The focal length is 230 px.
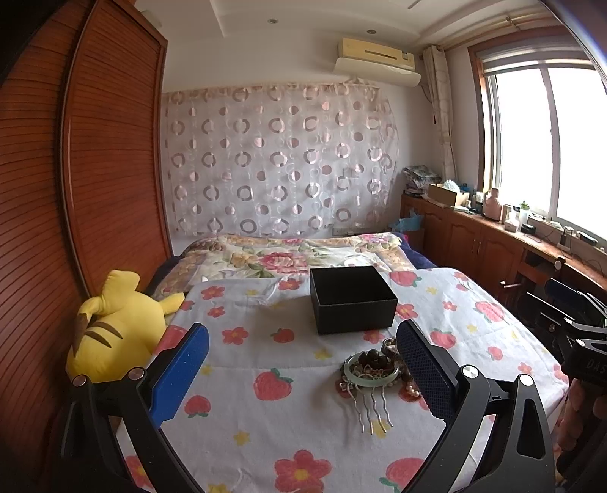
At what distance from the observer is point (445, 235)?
5.396 feet

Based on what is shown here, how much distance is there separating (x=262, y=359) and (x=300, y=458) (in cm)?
15.6

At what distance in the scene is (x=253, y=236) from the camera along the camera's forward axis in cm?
223.9

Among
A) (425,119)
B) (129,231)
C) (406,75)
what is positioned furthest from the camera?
(425,119)

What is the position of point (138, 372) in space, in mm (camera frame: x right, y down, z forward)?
(-60, 42, 61)

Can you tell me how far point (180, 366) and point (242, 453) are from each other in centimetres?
18.4

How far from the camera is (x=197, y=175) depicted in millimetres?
1937

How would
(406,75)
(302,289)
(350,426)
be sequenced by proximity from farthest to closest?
(406,75) → (302,289) → (350,426)

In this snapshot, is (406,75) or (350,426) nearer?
(350,426)

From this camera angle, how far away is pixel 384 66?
1.501 m

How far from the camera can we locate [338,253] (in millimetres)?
1356

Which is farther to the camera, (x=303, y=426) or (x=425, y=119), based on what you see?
(x=425, y=119)

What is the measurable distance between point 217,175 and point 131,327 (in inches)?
70.54

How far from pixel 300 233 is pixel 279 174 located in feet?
2.014

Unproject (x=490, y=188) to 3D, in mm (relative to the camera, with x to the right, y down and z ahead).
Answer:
(1673, -624, 1518)

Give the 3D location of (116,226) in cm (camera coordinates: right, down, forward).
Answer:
(-76.3, -13.0, 72.1)

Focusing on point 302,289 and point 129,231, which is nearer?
point 302,289

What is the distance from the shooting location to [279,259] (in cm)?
128.3

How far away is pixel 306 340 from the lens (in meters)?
0.343

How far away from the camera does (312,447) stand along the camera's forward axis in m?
0.183

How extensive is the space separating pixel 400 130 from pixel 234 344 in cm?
245.7

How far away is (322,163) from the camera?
6.734ft

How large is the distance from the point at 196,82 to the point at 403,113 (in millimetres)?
2096
